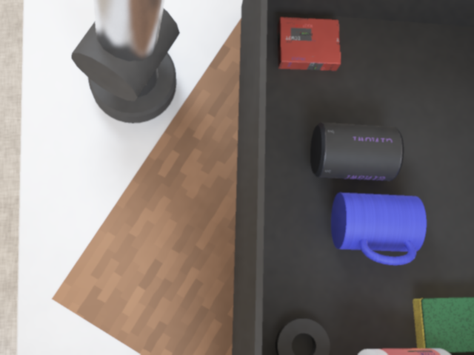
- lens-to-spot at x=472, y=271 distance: 0.778 m
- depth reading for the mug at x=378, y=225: 0.703 m
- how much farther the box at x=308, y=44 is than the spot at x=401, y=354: 0.153 m
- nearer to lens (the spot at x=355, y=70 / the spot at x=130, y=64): the spot at x=130, y=64
